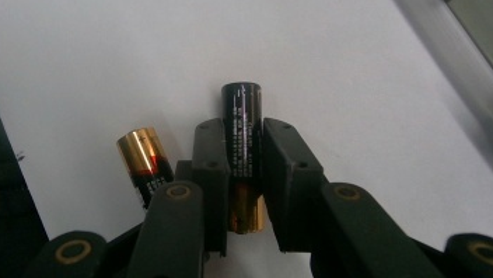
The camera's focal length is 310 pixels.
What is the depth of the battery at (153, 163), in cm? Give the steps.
Physical size: about 1.4 cm
Edges: (129, 174), (167, 157)
Size in the image = sqrt((167 - 129)^2 + (174 - 157)^2) = 42 px
Depth = focal length * physical size / size in the image = 310 * 1.4 / 42 = 10.3 cm
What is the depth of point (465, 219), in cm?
10.7
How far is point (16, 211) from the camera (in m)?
0.116
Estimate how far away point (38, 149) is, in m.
0.117
